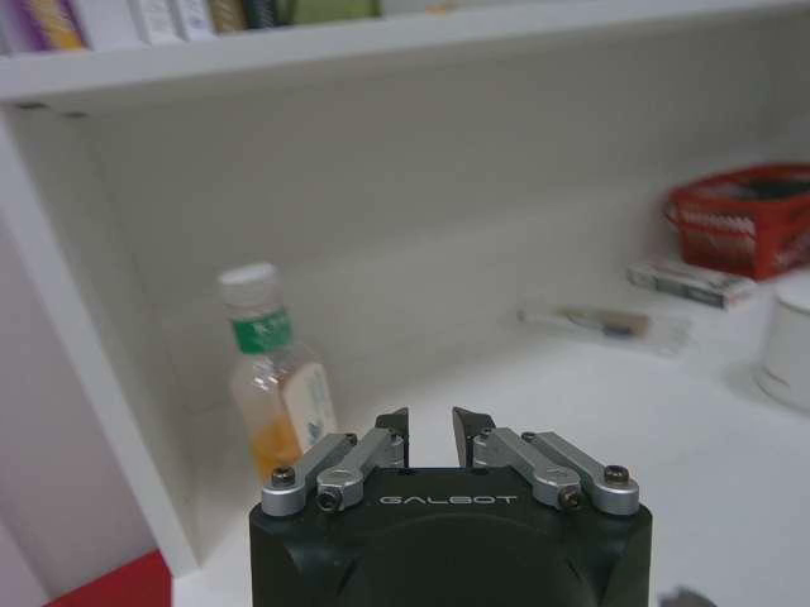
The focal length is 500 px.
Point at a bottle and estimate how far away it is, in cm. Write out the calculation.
Location: (272, 368)
Edge pixels: (231, 380), (312, 354)
Apparent size = √((312 - 231)² + (380 - 354)²) = 85 px
Actual size ≈ 6.2 cm
Depth = focal length · actual size / apparent size = 500 · 6.2 / 85 = 36.5 cm
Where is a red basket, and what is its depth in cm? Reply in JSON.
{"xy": [744, 218], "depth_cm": 64.4}
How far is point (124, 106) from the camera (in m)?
0.39
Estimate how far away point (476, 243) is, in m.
0.65
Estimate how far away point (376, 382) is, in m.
0.59
